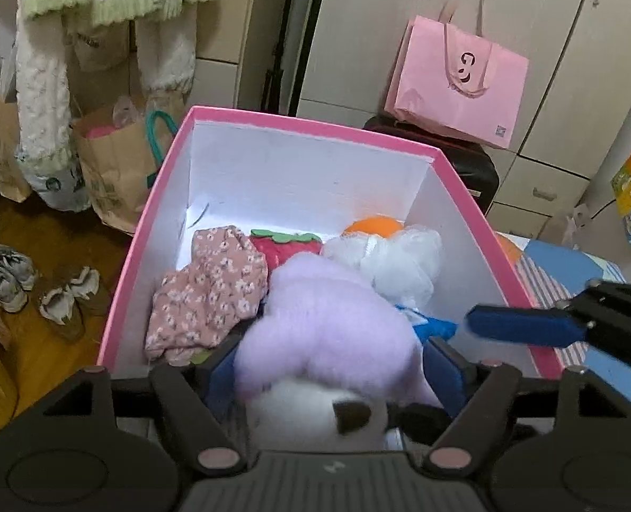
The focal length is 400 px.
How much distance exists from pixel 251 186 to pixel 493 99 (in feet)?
2.52

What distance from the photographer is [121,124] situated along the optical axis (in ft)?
2.88

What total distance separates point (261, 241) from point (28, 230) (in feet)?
4.04

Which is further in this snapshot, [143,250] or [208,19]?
[208,19]

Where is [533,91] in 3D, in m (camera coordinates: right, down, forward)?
(0.608, -0.462, 0.920)

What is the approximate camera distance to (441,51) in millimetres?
802

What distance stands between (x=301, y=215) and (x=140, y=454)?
29.5 cm

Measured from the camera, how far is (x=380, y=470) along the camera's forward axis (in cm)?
5.5

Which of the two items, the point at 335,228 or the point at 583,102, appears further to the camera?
the point at 583,102

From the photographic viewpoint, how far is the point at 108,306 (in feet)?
3.19

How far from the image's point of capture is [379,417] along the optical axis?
17.3 centimetres

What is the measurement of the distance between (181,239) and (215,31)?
915mm

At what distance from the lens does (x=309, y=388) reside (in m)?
0.17

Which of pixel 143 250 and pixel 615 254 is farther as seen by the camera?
pixel 615 254

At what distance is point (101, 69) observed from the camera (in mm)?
994

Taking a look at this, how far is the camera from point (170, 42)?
2.930 ft

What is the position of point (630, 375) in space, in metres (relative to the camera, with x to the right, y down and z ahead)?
(0.333, 0.129, 0.307)
